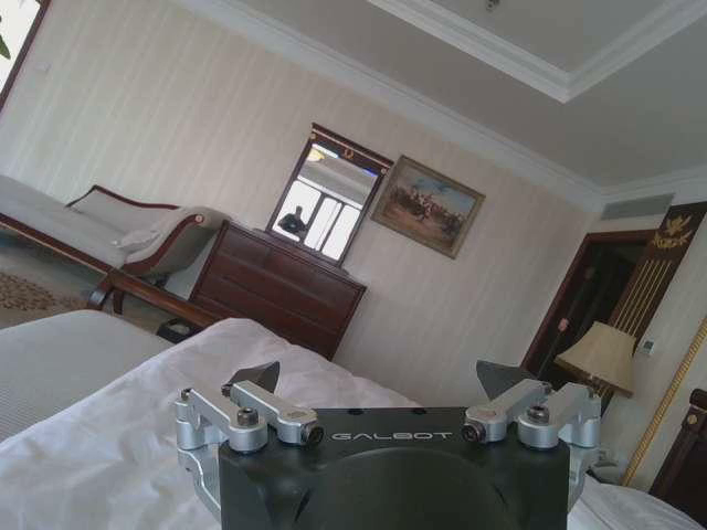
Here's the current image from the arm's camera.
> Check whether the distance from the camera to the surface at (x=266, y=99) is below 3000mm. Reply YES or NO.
NO
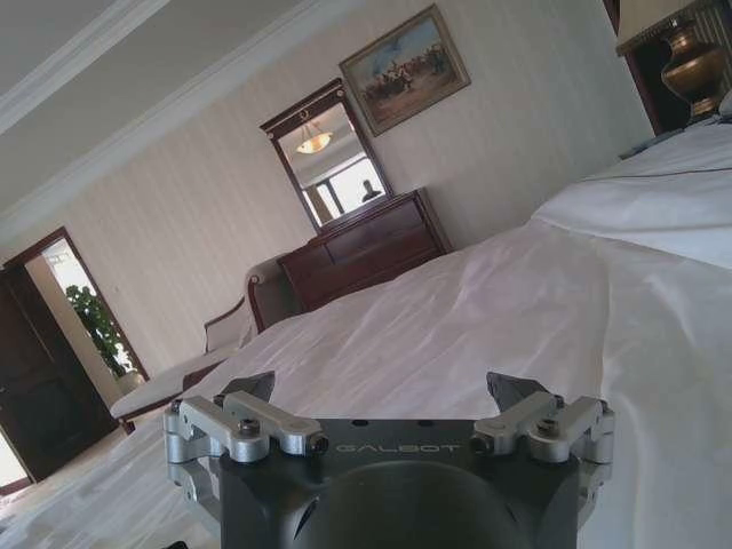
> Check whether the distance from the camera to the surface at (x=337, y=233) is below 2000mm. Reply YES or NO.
NO
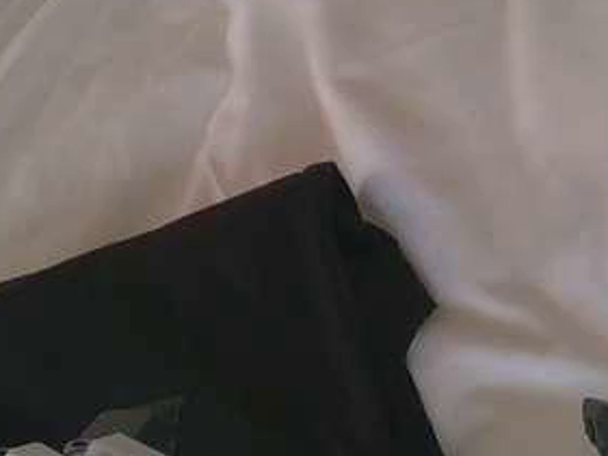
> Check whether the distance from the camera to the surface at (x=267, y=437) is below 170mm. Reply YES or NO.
NO
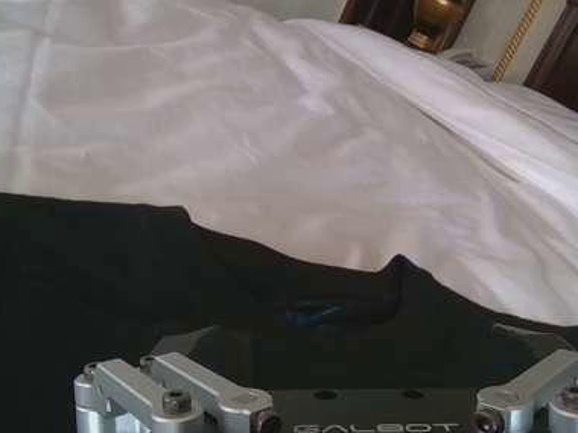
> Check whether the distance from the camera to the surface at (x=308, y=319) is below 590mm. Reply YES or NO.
YES
